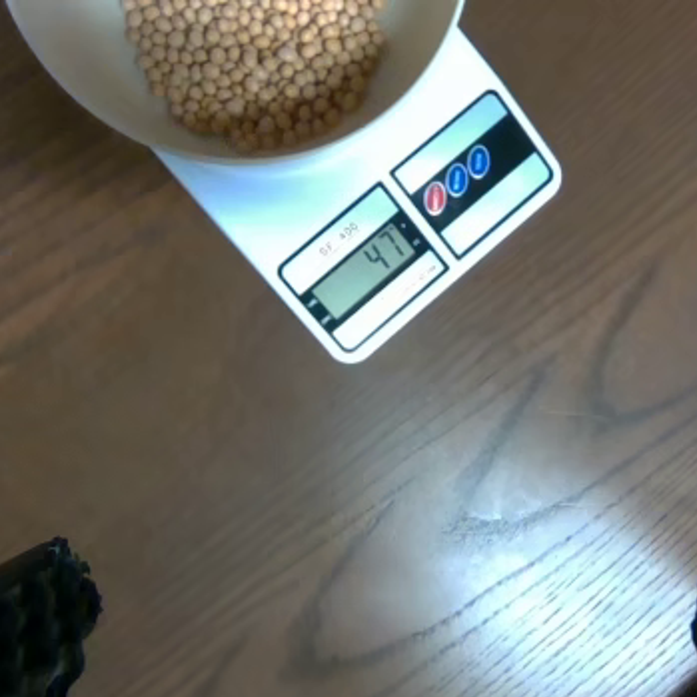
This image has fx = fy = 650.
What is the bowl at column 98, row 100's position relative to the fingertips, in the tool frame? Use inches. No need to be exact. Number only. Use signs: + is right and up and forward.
-4, 2, 7
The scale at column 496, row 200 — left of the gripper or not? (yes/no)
No
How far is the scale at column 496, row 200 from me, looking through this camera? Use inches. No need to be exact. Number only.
13
